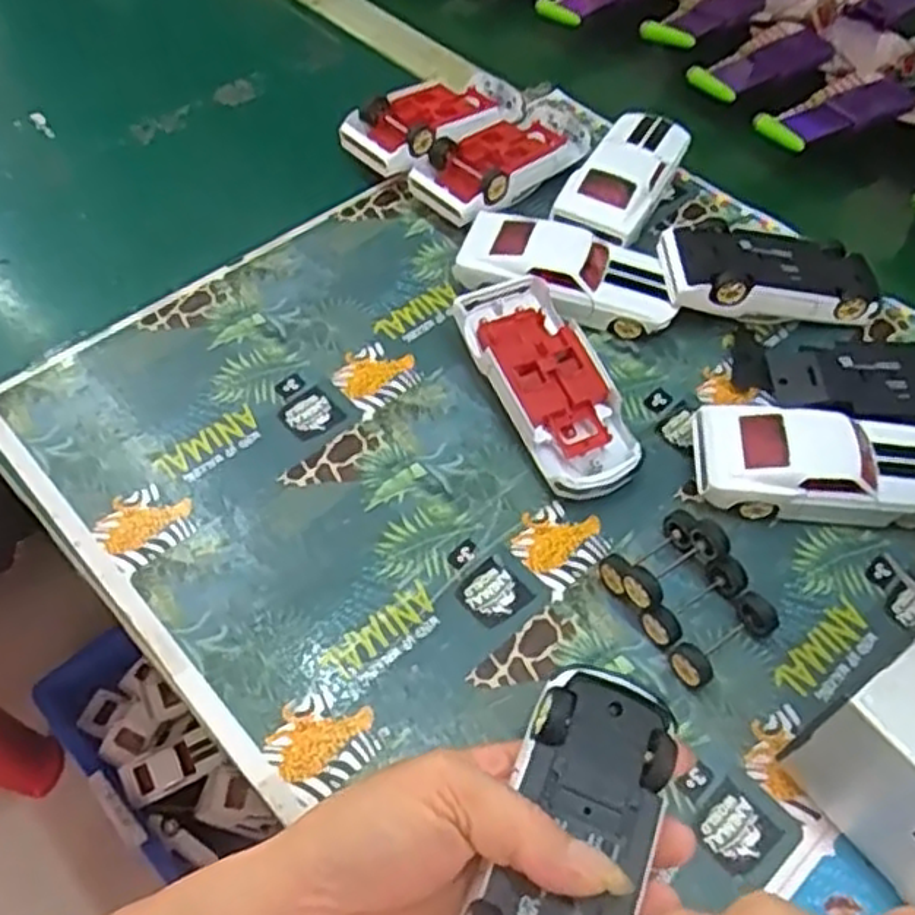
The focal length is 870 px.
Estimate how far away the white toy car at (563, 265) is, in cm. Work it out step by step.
Endpoints: (464, 238), (679, 308)
Actual size: about 13.0 cm
Apparent size = sqrt((679 - 464)^2 + (308 - 238)^2) = 226 px
Depth = focal length * actual size / apparent size = 870 * 13.0 / 226 = 50.0 cm
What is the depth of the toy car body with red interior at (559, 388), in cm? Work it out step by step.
Endpoints: (490, 286), (613, 492)
Actual size: about 12.6 cm
Apparent size = sqrt((613 - 490)^2 + (492 - 286)^2) = 240 px
Depth = focal length * actual size / apparent size = 870 * 12.6 / 240 = 45.7 cm
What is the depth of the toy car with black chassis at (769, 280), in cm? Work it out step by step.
Endpoints: (657, 254), (881, 304)
Actual size: about 13.3 cm
Apparent size = sqrt((881 - 657)^2 + (304 - 254)^2) = 230 px
Depth = focal length * actual size / apparent size = 870 * 13.3 / 230 = 50.3 cm
